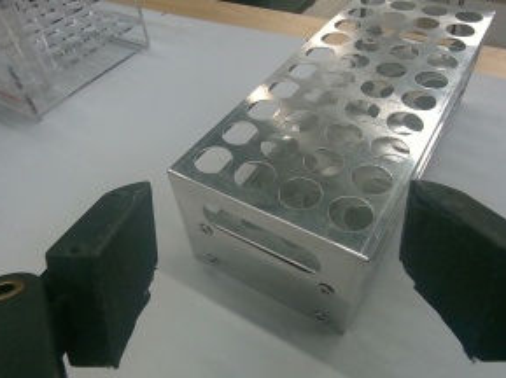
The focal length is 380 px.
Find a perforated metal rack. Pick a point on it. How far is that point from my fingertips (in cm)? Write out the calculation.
Where the fingertips would meet: at (281, 232), depth ≈ 11.2 cm
Perforated metal rack: at (291, 179), depth ≈ 17.5 cm
Forward = object depth - fingertip depth = 17.5 - 11.2 = 6.3 cm
Right of the fingertips ≈ 0.9 cm
Down from the fingertips ≈ -2.0 cm
Total distance = sqrt(forward^2 + right^2 + down^2) = sqrt(6.3^2 + 0.9^2 + (-2.0)^2) = 6.7 cm
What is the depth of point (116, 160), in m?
0.30
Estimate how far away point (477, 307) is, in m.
0.08
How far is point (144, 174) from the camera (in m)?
0.29
